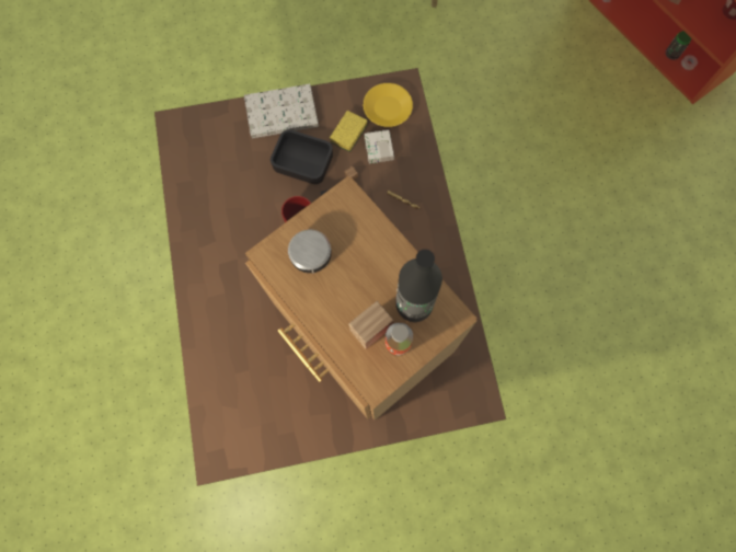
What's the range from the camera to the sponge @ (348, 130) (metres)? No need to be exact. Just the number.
1.8

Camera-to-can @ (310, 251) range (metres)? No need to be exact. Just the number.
1.2

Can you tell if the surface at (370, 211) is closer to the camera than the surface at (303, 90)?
yep

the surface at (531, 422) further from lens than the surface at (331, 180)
yep

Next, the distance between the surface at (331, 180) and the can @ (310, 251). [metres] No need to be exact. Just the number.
0.6

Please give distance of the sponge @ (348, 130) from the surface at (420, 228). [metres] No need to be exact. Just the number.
0.3

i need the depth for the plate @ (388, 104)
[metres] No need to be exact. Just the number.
1.8

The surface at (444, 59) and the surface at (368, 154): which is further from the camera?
surface at (444, 59)

